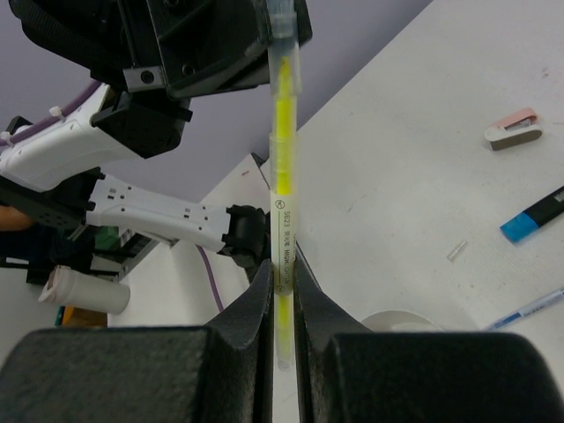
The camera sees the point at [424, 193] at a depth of 53.2 centimetres.
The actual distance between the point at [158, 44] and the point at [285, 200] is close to 9.2 centimetres.
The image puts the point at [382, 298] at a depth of 50.7 centimetres.
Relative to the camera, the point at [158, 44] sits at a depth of 15.0 centimetres.
